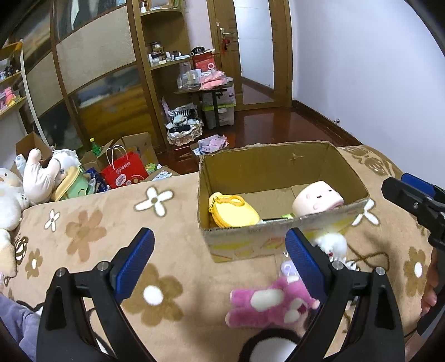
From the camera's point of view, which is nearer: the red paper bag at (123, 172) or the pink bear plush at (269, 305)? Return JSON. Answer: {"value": "pink bear plush"}
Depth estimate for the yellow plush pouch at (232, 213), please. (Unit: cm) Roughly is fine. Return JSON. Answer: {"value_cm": 26}
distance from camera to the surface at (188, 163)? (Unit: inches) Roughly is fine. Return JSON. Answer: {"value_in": 47}
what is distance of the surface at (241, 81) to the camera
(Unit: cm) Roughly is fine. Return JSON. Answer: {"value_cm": 163}
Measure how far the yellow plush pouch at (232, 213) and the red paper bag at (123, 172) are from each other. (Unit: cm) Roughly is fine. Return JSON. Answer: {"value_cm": 79}
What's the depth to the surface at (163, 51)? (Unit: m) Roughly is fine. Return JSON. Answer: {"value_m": 1.01}
